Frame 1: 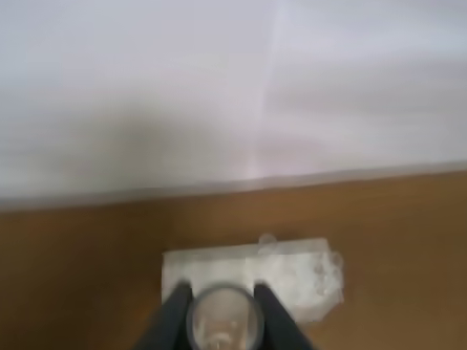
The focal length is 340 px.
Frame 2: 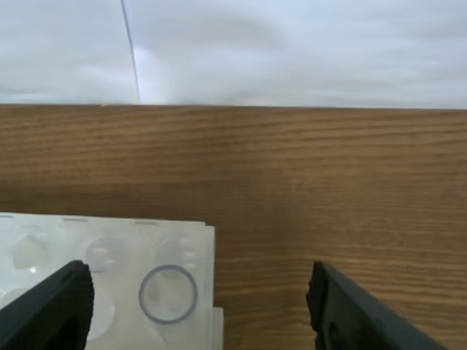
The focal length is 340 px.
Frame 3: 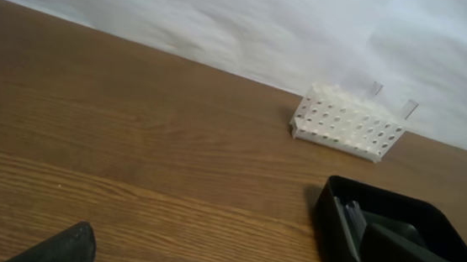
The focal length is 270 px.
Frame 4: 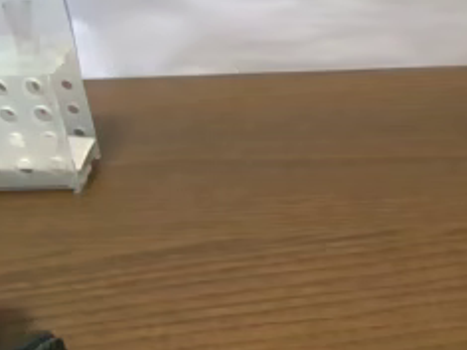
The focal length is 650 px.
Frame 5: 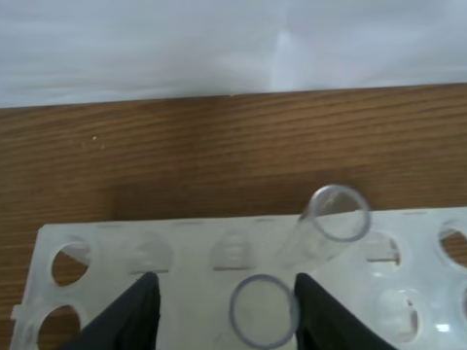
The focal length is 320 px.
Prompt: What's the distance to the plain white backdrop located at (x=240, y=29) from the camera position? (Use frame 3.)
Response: 22.6 in

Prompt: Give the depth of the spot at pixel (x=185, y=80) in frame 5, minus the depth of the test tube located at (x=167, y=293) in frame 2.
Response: 4.9 in

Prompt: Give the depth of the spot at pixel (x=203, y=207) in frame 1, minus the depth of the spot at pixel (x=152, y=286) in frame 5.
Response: 15.6 in

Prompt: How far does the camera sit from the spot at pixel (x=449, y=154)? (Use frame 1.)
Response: 21.2 in

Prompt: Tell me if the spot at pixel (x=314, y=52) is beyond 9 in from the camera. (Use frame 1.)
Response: yes

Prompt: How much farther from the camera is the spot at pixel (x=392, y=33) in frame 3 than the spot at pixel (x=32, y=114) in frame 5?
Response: 12.1 in

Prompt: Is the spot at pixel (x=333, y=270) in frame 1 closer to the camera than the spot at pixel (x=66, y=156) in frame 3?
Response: no

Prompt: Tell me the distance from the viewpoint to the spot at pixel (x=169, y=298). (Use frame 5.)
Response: 4.5 in

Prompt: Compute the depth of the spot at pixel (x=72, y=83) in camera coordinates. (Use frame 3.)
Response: 15.7 in

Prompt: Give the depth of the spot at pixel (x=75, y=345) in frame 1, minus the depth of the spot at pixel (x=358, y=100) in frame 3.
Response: -4.2 in

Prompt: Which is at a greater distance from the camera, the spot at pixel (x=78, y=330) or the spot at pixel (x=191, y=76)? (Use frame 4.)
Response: the spot at pixel (x=191, y=76)

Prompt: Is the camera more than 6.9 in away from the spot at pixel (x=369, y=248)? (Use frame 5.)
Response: no

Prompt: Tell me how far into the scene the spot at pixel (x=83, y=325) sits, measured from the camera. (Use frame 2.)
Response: 3.5 in

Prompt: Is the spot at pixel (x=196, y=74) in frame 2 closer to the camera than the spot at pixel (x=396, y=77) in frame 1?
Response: yes

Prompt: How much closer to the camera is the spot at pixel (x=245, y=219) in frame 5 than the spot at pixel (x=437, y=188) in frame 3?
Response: 15.6 in

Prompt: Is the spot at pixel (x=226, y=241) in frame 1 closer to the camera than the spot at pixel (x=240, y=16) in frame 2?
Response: no

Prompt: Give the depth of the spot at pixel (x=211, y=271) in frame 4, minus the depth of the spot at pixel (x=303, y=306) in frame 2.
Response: 6.6 in

